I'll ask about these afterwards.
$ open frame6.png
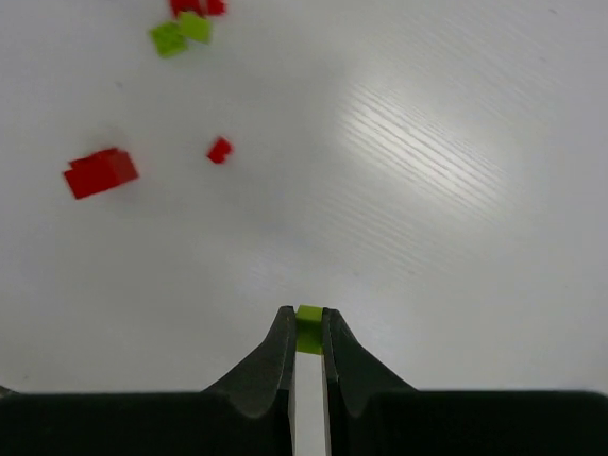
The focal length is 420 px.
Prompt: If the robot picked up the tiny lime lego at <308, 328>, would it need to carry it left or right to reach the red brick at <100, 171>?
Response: Left.

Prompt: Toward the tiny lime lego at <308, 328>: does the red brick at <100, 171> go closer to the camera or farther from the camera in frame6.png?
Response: Closer.

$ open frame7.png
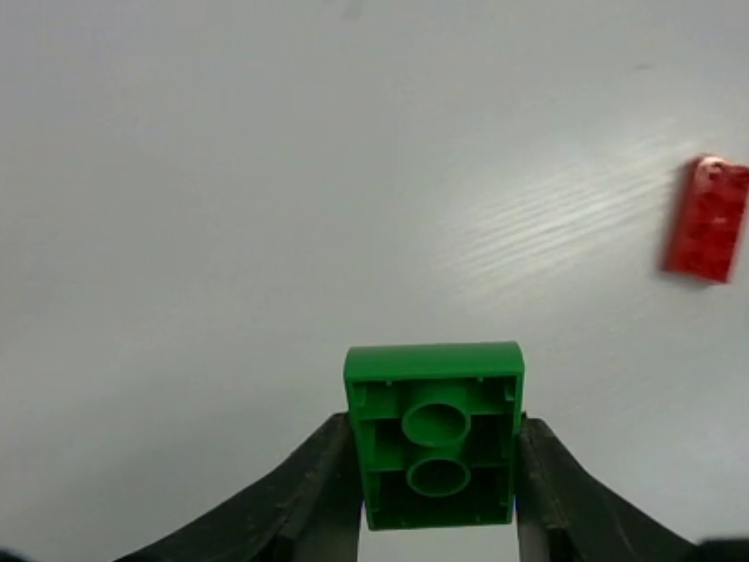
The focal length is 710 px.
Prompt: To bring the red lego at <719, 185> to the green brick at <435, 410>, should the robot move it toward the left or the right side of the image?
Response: Left.

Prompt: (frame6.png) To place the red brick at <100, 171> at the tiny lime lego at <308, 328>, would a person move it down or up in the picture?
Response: Down.

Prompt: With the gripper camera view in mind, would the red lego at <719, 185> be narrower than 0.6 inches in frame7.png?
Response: No.

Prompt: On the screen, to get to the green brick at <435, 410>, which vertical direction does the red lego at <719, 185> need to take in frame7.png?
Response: Down.

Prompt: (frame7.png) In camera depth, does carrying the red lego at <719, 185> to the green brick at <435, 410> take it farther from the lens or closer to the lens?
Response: Closer.

